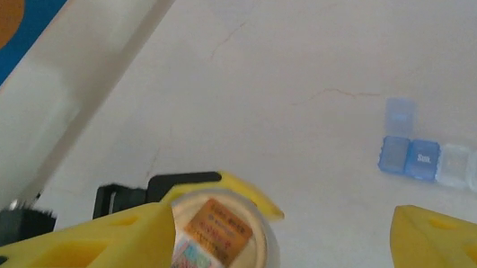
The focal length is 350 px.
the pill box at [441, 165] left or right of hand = right
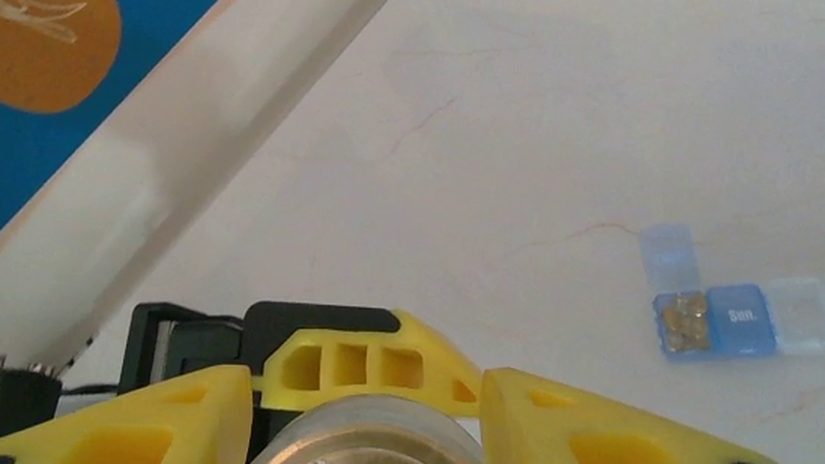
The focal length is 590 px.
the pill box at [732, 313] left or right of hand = right
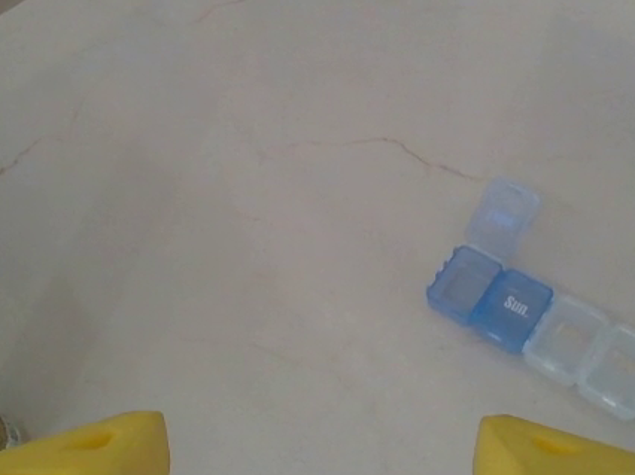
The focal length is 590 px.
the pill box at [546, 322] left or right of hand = right
